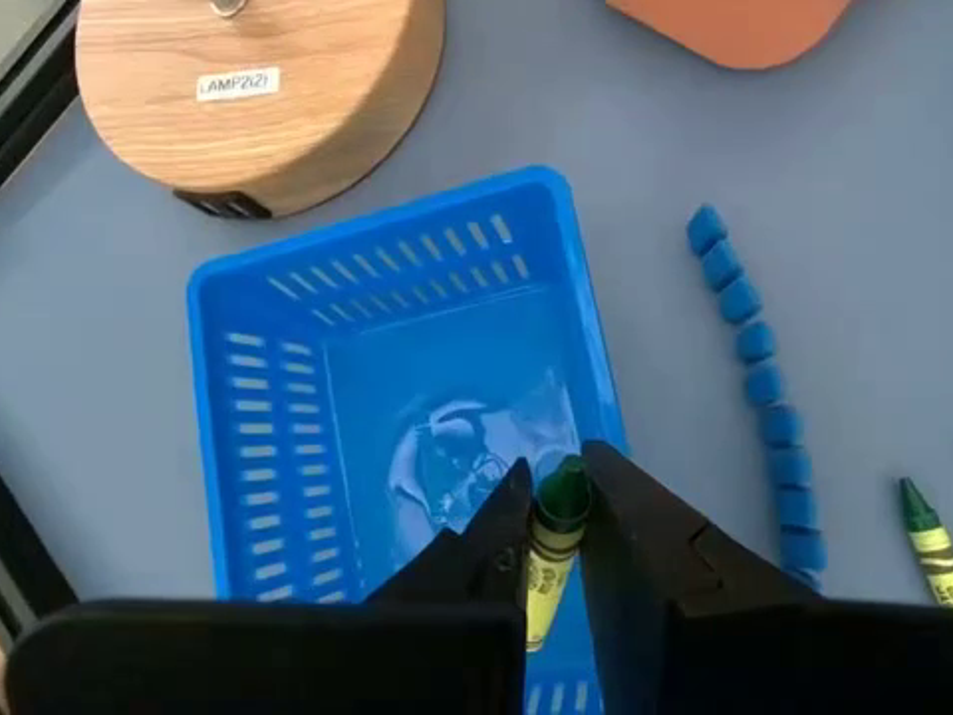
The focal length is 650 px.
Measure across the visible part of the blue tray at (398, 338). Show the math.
True span ≈ 11.1 cm
Edge pixels: (203, 444), (602, 345)
Span in the image = √((602 - 203)² + (444 - 345)²) = 411 px
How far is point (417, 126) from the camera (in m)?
0.24
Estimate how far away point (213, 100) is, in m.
0.22
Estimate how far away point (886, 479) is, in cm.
18.4
